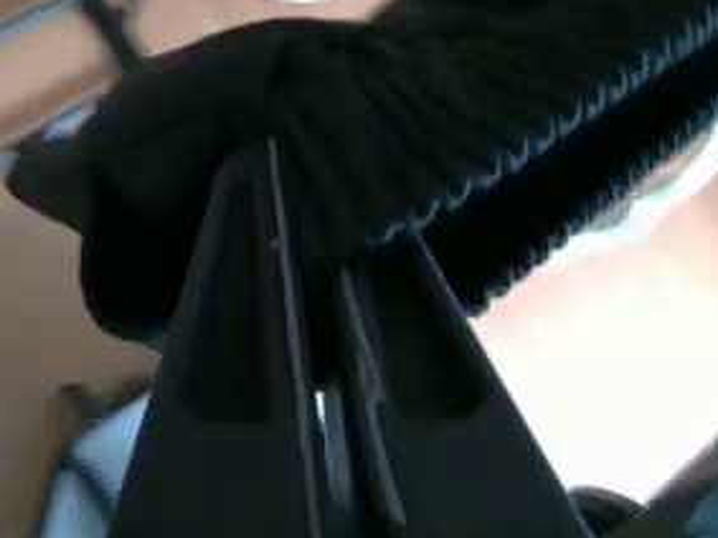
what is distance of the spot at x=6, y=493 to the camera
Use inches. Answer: about 41 in
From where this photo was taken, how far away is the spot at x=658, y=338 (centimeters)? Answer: about 157 cm
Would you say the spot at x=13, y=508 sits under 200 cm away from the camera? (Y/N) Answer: Y
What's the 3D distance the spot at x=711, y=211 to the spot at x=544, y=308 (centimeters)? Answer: about 46 cm
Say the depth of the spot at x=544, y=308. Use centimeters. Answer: about 148 cm
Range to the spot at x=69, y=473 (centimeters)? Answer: about 85 cm
